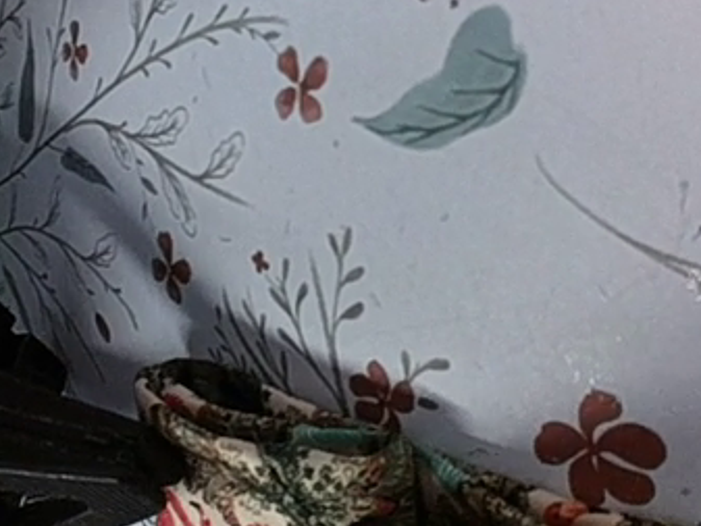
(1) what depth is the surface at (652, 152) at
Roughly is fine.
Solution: 71 mm
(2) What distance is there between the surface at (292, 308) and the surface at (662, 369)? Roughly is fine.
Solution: 62 mm
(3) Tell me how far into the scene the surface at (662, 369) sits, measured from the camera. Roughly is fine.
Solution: 75 mm
